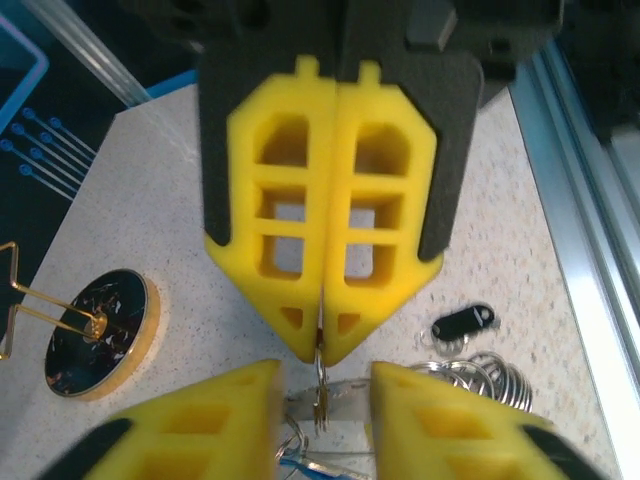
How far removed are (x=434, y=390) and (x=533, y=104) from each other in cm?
40.1

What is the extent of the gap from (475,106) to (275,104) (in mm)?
37

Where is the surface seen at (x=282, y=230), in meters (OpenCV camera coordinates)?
(-0.008, -0.002, 0.080)

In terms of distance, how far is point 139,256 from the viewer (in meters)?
0.521

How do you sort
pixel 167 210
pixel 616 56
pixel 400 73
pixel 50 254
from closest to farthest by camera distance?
pixel 400 73
pixel 616 56
pixel 167 210
pixel 50 254

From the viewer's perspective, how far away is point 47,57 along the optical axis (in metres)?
0.679

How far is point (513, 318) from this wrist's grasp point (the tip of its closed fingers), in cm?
24.5

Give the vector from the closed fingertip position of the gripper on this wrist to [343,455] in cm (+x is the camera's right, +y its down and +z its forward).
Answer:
(1.6, 12.8, 19.7)

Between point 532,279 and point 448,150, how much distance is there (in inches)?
10.53

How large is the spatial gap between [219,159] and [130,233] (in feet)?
1.781

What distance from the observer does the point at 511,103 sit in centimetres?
39.3

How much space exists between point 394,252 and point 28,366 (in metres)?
0.593

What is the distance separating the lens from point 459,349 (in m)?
0.294

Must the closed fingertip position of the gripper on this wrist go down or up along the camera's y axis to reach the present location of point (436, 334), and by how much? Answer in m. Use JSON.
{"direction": "down", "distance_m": 0.040}

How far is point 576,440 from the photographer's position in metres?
0.239

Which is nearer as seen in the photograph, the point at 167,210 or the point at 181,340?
the point at 181,340

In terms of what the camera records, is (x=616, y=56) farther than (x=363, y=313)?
Yes

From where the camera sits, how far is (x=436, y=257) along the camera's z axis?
83 millimetres

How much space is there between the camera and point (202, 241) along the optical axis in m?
0.482

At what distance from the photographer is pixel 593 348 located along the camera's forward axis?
0.857 feet

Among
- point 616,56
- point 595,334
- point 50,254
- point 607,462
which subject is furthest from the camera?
point 50,254

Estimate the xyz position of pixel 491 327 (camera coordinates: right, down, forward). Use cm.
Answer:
(12.9, 6.6, 29.2)

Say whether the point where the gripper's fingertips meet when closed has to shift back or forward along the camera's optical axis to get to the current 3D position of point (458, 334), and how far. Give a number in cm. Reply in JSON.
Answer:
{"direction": "forward", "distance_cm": 20.2}

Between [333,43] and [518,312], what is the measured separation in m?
0.279

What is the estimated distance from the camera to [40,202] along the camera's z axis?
63.6cm

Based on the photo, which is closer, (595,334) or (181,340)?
(595,334)

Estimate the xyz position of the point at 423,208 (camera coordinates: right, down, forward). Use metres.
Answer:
(0.021, -0.006, 0.079)
